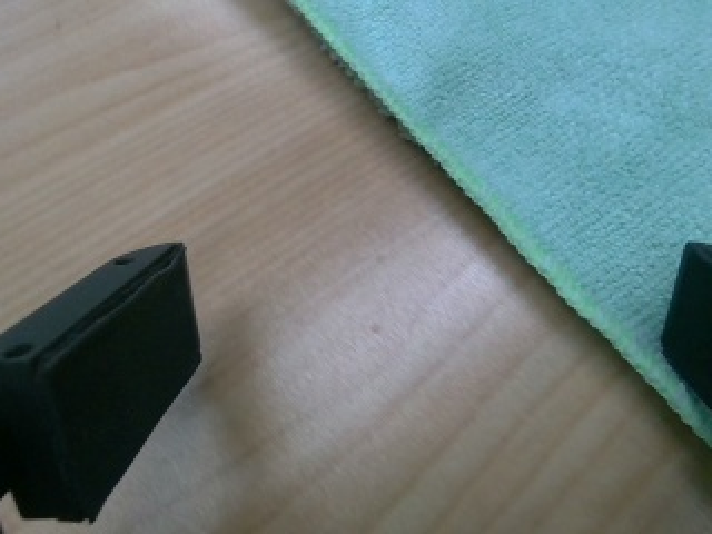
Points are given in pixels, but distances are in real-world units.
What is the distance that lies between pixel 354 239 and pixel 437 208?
0.02 metres

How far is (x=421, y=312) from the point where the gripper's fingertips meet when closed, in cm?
1.2

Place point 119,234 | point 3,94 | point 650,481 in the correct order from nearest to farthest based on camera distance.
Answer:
point 650,481 < point 119,234 < point 3,94

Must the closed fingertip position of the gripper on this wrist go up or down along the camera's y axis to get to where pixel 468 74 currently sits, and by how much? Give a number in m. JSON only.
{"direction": "up", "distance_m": 0.050}

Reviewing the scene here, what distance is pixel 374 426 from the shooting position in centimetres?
9.4

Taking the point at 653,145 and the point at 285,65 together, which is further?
the point at 285,65

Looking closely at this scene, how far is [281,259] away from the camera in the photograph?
0.361 ft

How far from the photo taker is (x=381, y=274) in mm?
106

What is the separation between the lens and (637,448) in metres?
0.09

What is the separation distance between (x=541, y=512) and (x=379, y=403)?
0.116 ft

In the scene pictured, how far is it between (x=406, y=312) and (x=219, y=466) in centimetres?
4.7

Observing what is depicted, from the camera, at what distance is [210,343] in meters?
0.10

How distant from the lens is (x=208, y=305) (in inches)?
4.25

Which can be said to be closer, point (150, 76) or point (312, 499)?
point (312, 499)

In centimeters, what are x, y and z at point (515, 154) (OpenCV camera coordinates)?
(3.4, -2.4, 9.9)

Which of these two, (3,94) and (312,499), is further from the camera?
(3,94)

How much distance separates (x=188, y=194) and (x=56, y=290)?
0.117 feet

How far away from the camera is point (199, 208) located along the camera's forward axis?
0.12 m

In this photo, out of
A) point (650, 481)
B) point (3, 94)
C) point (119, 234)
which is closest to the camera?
point (650, 481)

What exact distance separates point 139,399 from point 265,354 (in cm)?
3.2

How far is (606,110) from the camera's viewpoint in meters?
0.10

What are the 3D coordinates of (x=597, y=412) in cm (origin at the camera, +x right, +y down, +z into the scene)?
(4.7, 2.8, 8.9)

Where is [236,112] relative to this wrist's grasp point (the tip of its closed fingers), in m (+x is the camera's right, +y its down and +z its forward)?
(-0.051, -0.047, 0.017)

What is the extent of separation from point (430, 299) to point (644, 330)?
4.1cm

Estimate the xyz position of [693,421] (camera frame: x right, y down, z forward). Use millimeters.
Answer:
(63, 29, 84)

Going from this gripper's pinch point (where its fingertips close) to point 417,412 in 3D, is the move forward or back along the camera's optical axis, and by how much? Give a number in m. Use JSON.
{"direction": "back", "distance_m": 0.018}

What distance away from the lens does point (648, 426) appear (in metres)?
0.09
